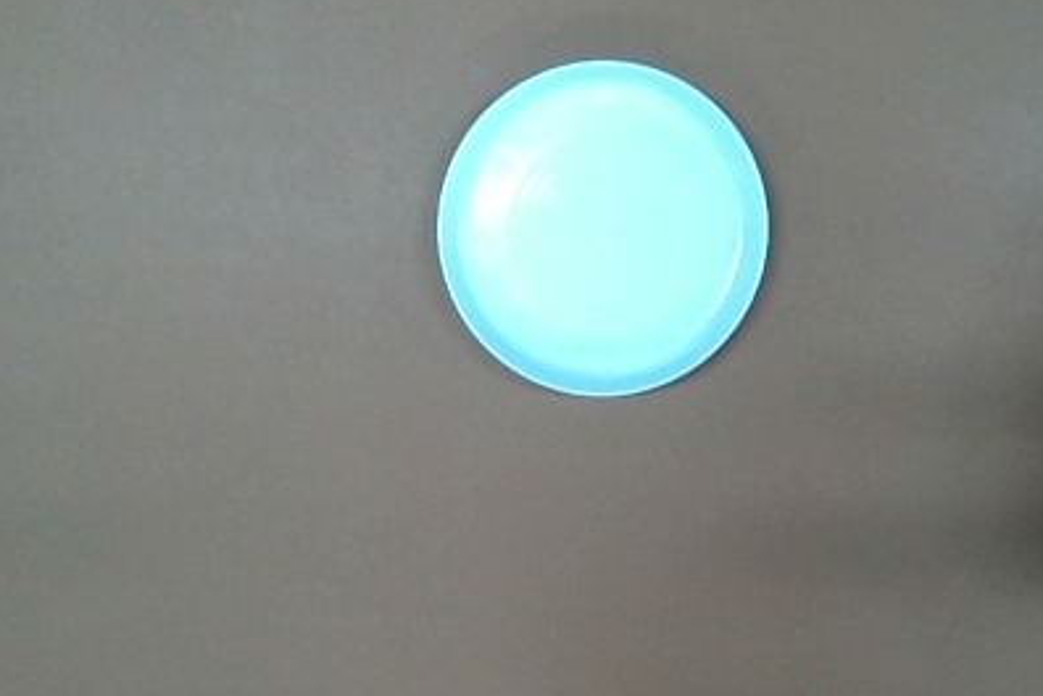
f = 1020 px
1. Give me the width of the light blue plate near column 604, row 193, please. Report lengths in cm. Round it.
It's about 19 centimeters across.
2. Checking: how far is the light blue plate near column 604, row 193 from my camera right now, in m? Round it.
0.58 meters.
